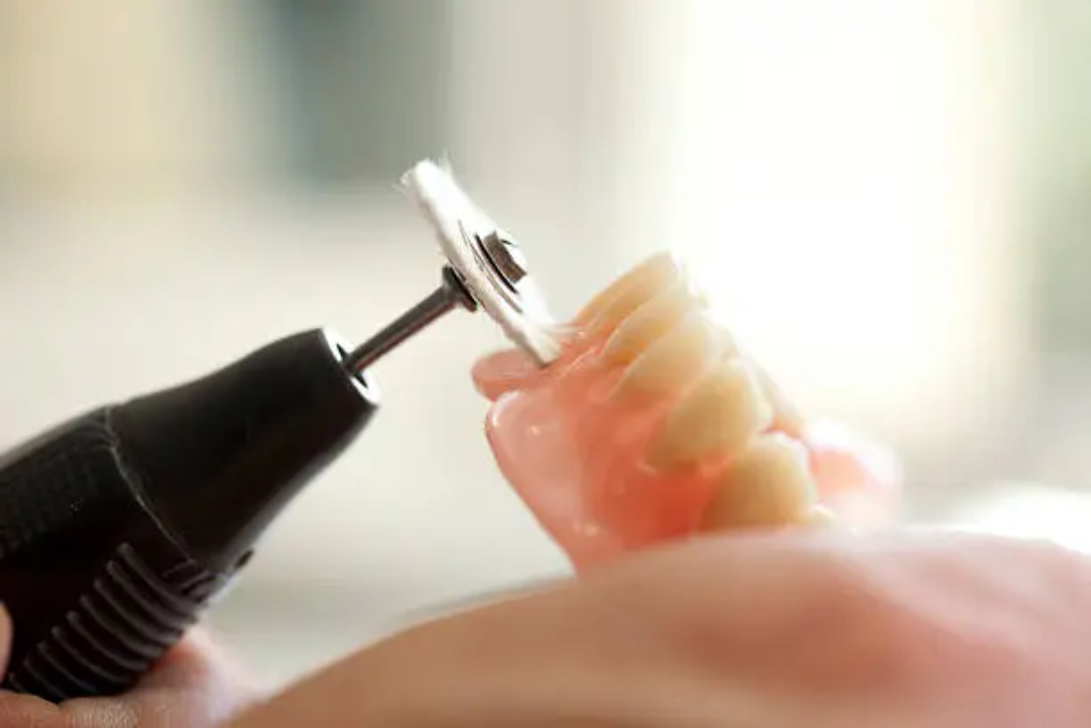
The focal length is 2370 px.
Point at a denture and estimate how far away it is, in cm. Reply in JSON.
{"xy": [665, 429], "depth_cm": 22.1}
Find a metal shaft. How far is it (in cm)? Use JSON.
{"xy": [412, 322], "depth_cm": 22.7}
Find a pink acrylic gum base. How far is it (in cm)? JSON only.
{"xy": [608, 450], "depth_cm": 22.3}
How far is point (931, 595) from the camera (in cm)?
17.9
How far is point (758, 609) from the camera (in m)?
0.17
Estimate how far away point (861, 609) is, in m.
0.18
